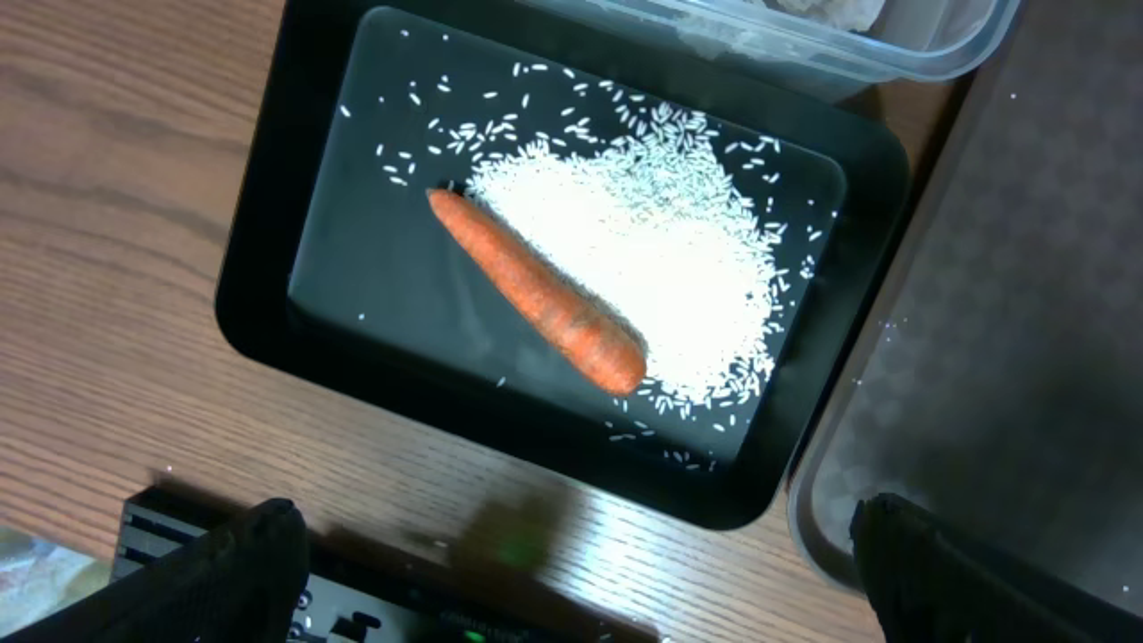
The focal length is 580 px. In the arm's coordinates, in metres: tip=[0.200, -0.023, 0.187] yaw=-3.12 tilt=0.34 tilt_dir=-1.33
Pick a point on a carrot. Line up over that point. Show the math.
Carrot: at (593, 342)
Spot straight below the gripper: (601, 349)
Offset right in the image ≈ -0.004 m
Offset up in the image ≈ 0.003 m
Image right, in the arm's axes = (cos(yaw), sin(yaw)) = (cos(-3.12), sin(-3.12)) = (-1.000, -0.022)
Image up, in the arm's axes = (-sin(yaw), cos(yaw)) = (0.022, -1.000)
Move = offset right × image right + offset up × image up = -0.004 × (-1.000, -0.022) + 0.003 × (0.022, -1.000) = (0.004, -0.003) m
Target = tip + move = (0.200, -0.023) + (0.004, -0.003) = (0.204, -0.026) m
Length of the move = √(0.004² + (-0.003)²) = 0.005 m
Already lined up (within 0.02 m)? 0.005 < 0.02, so yes
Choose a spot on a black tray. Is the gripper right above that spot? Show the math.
Black tray: at (292, 324)
Spot straight below the gripper: (601, 349)
Offset right in the image ≈ -0.164 m
Offset up in the image ≈ 0.005 m
Image right, in the arm's axes = (cos(yaw), sin(yaw)) = (cos(-3.12), sin(-3.12)) = (-1.000, -0.022)
Image up, in the arm's axes = (-sin(yaw), cos(yaw)) = (0.022, -1.000)
Move = offset right × image right + offset up × image up = -0.164 × (-1.000, -0.022) + 0.005 × (0.022, -1.000) = (0.164, -0.001) m
Target = tip + move = (0.200, -0.023) + (0.164, -0.001) = (0.364, -0.024) m
Length of the move = √(0.164² + (-0.001)²) = 0.164 m
Lined up (within 0.02 m)? 0.164 ≥ 0.02, so no
